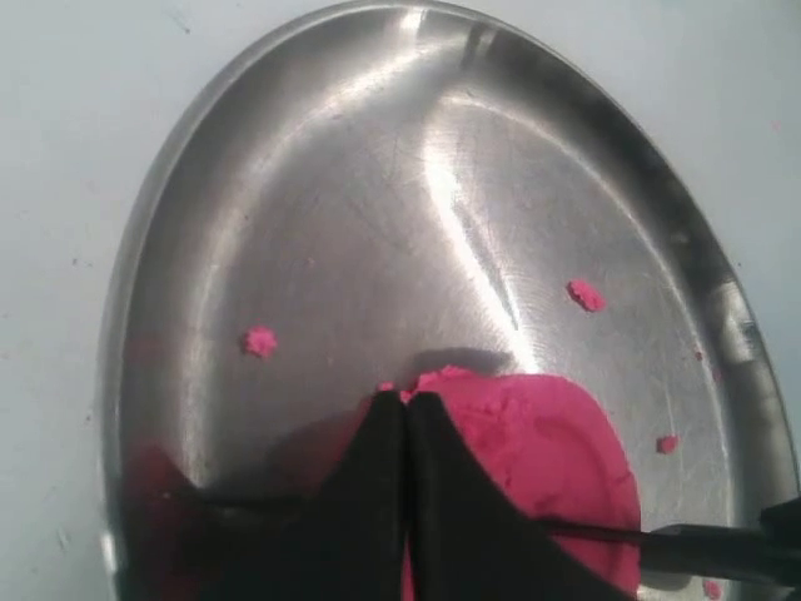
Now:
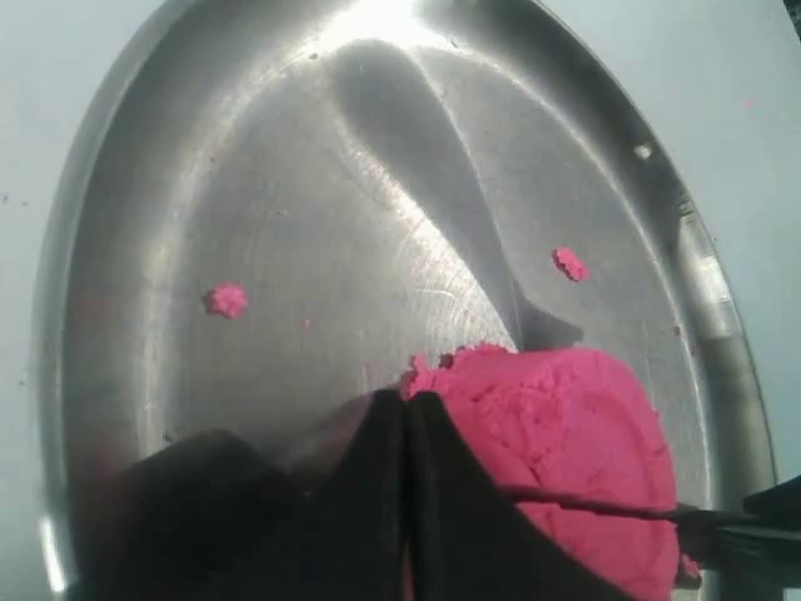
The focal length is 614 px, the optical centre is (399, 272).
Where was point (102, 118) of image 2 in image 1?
[152, 191]
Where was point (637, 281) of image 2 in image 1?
[656, 309]
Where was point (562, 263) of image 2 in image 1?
[577, 295]
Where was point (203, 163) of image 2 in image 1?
[238, 221]
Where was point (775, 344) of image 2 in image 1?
out of view
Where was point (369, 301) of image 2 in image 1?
[388, 337]
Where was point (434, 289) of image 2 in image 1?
[449, 324]
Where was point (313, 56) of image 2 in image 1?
[336, 117]
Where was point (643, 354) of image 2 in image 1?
[662, 381]
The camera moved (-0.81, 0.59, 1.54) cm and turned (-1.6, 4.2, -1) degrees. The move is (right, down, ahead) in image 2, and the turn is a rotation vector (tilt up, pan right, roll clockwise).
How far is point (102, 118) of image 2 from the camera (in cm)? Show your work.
Same point in image 1: (152, 191)
Lens distortion: small
With the camera's turn undone = (152, 191) rotated by (1.6, -4.2, 1) degrees = (98, 166)
Disparity in y = 166 - 118 = 48 px
Pixels from centre = 166 - 272 = -106 px
Depth = (focal length * move down - pixels from centre * move ahead) / disparity = (614 * 0.59 - (-106) * 1.54) / 48 = (362.26 - (-163.24)) / 48 = 525.5 / 48 = 10.9 cm
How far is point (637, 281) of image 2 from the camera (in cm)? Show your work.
Same point in image 1: (656, 309)
Lens distortion: small
With the camera's turn undone = (656, 309) rotated by (1.6, -4.2, 1) degrees = (604, 295)
Disparity in x = 604 - 637 = -33 px
Pixels from centre = 604 - 399 = 205 px
Depth = (focal length * move right - pixels from centre * move ahead) / disparity = (614 * (-0.81) - 205 * 1.54) / (-33) = (-497.34 - 315.7) / (-33) = -813.04 / (-33) = 24.6 cm
